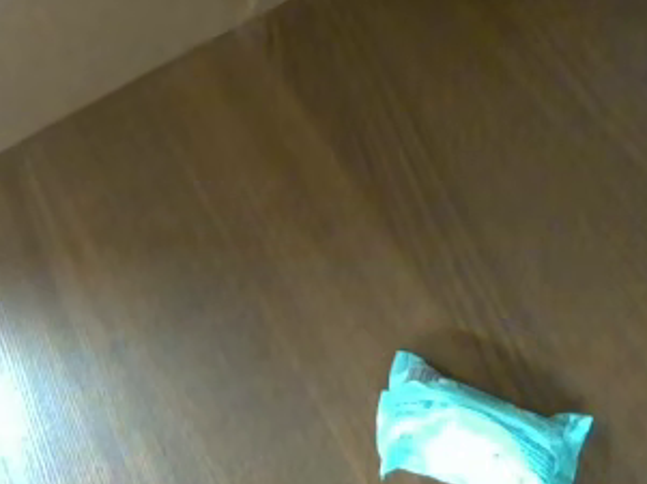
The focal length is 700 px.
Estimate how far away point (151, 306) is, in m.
0.48
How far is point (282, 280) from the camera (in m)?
0.48
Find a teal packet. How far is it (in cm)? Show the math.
Pixel: (463, 439)
Edges: (379, 414), (571, 482)
Apparent size = √((571 - 379)² + (482 - 414)²) = 204 px
Actual size ≈ 11.3 cm
Distance from the camera = focal length × actual size / apparent size = 700 × 11.3 / 204 = 38.8 cm
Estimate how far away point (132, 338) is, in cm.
47.4
